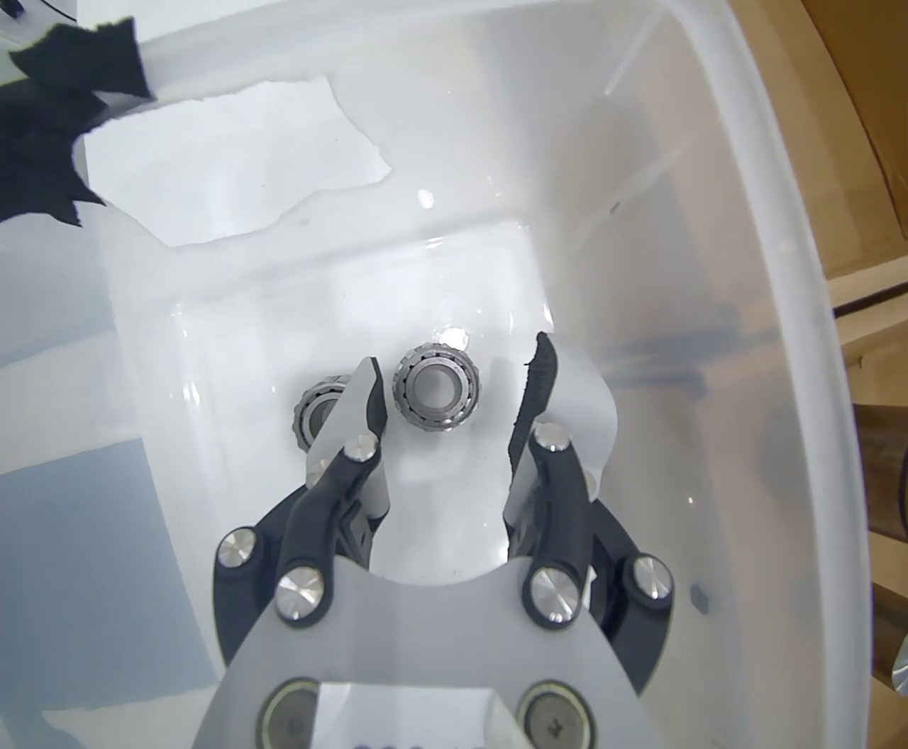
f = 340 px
A grasp on the metal roller bearing at <435, 386> requires a jaw opening of about 3.6 cm.
